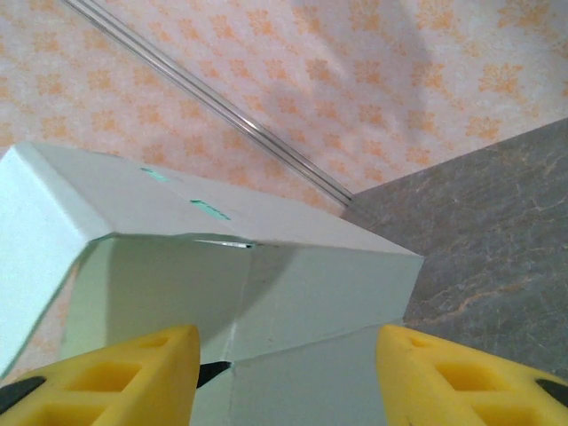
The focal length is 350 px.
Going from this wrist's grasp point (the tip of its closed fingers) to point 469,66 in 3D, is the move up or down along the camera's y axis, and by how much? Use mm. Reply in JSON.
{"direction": "up", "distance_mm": 229}

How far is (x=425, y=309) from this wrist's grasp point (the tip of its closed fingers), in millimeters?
428

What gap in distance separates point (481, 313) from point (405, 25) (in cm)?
37.7

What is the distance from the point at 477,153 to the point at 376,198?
0.256 meters

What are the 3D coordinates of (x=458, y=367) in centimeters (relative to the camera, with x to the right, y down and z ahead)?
(3.5, 3.3, 7.1)

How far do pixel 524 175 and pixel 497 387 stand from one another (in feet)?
1.585

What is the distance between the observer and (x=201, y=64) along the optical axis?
767 millimetres

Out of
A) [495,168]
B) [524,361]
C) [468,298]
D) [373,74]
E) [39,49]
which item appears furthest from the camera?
[39,49]

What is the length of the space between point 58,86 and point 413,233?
0.775m

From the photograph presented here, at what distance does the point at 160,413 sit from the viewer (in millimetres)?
67

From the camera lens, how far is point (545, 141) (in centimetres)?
45.8

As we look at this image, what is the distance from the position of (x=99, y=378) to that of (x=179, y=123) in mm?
805

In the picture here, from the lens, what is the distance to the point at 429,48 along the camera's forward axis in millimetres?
469

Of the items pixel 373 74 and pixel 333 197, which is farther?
pixel 333 197

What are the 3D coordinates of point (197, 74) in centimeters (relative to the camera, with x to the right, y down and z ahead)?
(-21.1, -31.9, 81.0)

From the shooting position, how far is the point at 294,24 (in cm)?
55.0

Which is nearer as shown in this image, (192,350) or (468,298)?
(192,350)

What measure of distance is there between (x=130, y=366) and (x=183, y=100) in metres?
0.832

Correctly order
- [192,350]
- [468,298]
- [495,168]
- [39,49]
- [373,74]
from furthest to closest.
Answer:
[39,49], [373,74], [495,168], [468,298], [192,350]

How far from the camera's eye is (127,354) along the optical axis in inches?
2.87

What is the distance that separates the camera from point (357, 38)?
515 millimetres

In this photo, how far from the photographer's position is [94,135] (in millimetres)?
739

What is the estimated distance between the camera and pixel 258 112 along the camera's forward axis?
2.678 feet

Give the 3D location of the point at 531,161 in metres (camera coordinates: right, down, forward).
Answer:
(0.325, -0.064, 0.458)

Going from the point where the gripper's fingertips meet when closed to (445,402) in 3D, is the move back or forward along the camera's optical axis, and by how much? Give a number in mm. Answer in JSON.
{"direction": "back", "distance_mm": 36}

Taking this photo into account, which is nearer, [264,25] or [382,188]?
[264,25]

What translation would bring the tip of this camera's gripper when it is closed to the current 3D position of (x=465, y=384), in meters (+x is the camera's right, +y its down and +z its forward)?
(0.037, 0.002, -0.021)
